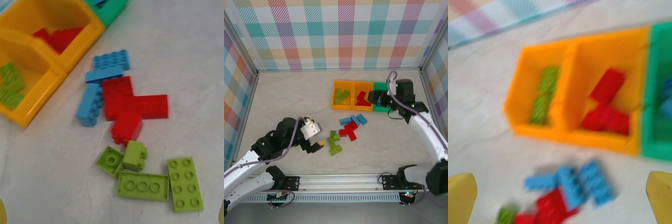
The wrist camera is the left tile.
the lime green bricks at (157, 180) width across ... 1.3 inches
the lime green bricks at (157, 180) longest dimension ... 2.5 inches
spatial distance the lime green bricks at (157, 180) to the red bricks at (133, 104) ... 4.6 inches
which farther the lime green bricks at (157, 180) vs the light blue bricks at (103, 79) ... The light blue bricks
